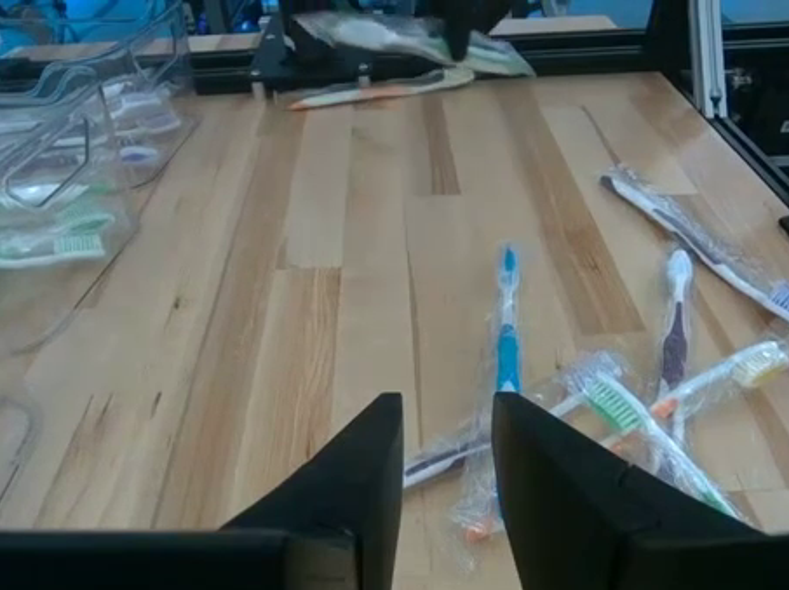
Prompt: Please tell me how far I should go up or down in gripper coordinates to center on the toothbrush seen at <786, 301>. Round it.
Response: Down by 4 centimetres.

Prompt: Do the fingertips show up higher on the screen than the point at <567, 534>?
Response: Yes.

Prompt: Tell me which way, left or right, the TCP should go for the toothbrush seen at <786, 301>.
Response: Right.

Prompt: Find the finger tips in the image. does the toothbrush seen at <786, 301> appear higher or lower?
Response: Higher.

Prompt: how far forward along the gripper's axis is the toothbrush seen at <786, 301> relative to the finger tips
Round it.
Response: 21 centimetres.

